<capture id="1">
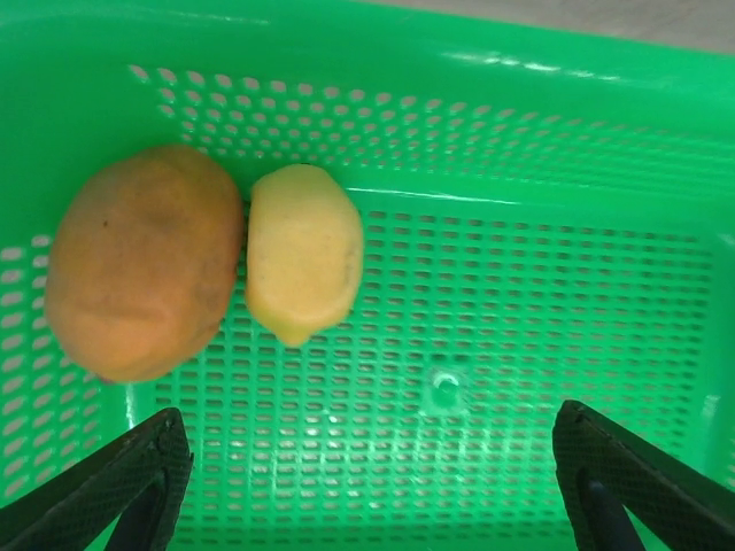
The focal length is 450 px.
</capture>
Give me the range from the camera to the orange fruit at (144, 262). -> roughly 13.9 cm
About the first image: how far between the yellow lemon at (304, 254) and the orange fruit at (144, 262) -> roughly 5.2 cm
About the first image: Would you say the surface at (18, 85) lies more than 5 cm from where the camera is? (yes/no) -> yes
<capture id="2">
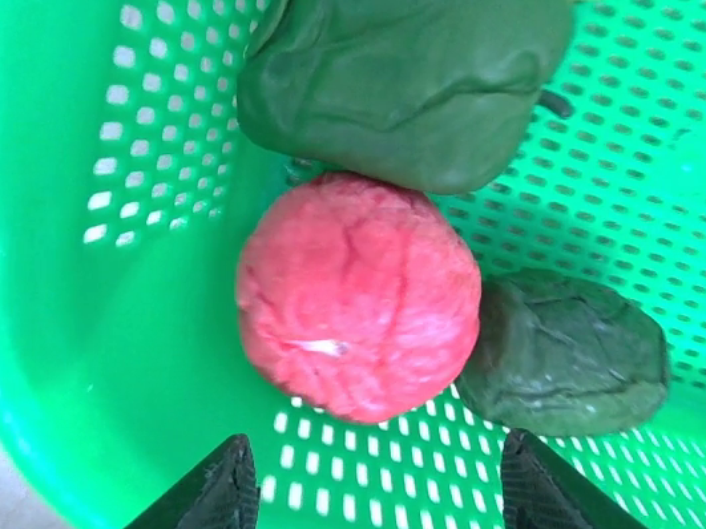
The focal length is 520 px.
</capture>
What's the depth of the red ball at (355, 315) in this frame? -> roughly 12.9 cm
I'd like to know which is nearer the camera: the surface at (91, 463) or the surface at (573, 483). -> the surface at (573, 483)
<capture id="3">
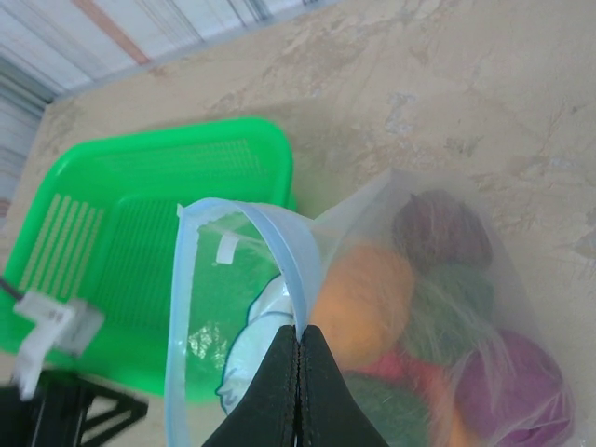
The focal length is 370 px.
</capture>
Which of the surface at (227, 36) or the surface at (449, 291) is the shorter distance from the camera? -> the surface at (449, 291)
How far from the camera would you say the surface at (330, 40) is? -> roughly 50.0 cm
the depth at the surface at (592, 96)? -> roughly 33.4 cm
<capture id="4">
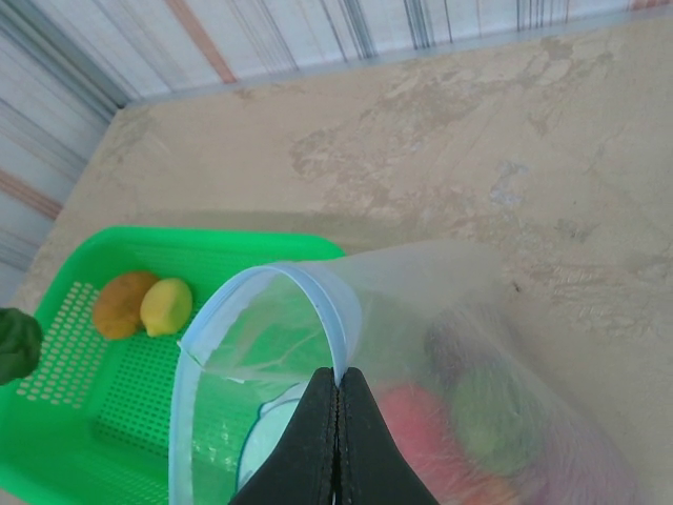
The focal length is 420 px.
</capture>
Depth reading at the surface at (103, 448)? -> roughly 45.0 cm
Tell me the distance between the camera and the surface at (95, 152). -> roughly 78.2 cm
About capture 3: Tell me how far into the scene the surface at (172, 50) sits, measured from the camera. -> roughly 67.4 cm
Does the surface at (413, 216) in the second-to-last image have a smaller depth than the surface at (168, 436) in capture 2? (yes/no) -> no
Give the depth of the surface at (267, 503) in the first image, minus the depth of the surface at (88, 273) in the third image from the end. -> 10.6 cm
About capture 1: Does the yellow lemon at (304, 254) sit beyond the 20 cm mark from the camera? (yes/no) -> no
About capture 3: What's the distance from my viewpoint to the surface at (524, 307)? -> roughly 29.7 cm
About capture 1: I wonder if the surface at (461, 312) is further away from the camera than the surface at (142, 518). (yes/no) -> yes
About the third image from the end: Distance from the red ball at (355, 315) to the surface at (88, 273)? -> roughly 6.1 cm
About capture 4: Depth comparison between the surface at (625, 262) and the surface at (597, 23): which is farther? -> the surface at (597, 23)
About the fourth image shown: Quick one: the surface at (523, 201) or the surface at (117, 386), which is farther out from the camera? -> the surface at (117, 386)
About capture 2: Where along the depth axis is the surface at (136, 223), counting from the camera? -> roughly 12.7 cm
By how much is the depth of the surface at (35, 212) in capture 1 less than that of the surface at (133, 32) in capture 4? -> 55.5 cm
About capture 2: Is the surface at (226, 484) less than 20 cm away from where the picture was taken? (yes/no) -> yes
